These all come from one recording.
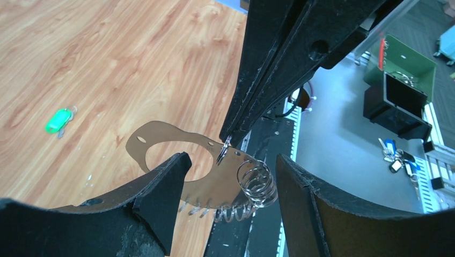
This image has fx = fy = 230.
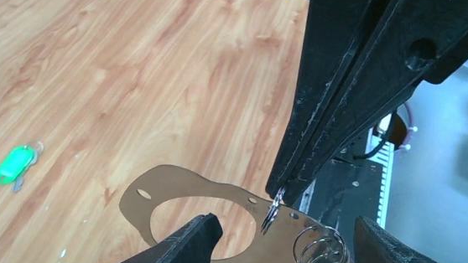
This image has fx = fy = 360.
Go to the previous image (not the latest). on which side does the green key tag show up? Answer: Left.
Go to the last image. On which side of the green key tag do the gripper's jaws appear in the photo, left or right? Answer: Right.
